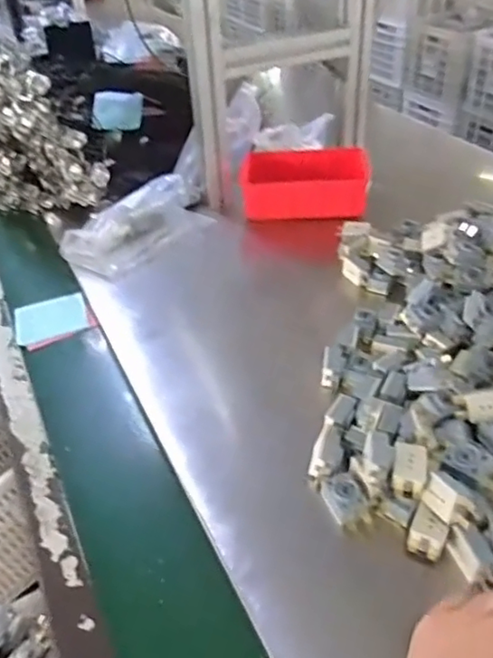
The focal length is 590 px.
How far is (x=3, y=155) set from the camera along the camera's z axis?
3.335 ft

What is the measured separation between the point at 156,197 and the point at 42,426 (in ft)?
1.50

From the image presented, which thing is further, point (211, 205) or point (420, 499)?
point (211, 205)

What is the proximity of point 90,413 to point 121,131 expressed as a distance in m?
0.67

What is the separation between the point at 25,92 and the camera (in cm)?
90.7

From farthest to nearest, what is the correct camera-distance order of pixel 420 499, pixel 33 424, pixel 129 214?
pixel 129 214
pixel 33 424
pixel 420 499

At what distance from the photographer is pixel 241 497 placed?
3.779 ft

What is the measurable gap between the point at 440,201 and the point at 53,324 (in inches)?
32.89

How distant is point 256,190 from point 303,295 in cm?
21.7

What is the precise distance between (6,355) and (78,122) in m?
0.58

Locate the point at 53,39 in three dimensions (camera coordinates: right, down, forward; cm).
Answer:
(-55.3, -83.0, 170.2)

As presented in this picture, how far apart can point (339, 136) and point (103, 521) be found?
0.81 metres

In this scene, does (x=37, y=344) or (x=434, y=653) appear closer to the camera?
(x=434, y=653)

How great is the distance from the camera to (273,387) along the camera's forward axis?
1133 millimetres

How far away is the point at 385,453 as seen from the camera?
0.50 m

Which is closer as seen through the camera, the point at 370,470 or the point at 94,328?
the point at 370,470

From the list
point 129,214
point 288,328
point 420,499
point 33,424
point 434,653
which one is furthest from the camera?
point 288,328

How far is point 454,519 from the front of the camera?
1.515 feet

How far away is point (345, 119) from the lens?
3.441 feet

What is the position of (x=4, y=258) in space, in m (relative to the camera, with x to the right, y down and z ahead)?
(-0.398, -0.116, 0.967)

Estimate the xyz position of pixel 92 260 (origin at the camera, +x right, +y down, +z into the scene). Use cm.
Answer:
(-22.8, -10.2, 87.3)

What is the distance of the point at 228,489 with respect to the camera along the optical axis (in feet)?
3.86

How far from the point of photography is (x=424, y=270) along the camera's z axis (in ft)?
2.54
